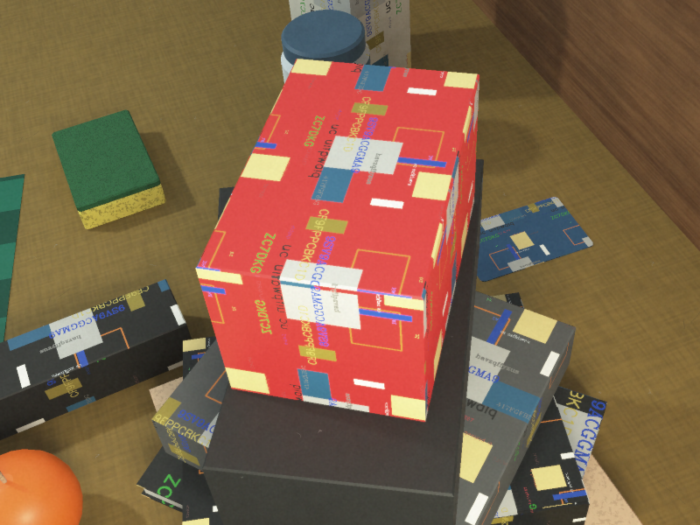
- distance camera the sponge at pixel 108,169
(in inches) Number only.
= 26.4
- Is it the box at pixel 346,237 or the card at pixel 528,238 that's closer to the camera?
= box
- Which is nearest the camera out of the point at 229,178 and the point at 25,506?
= point at 25,506
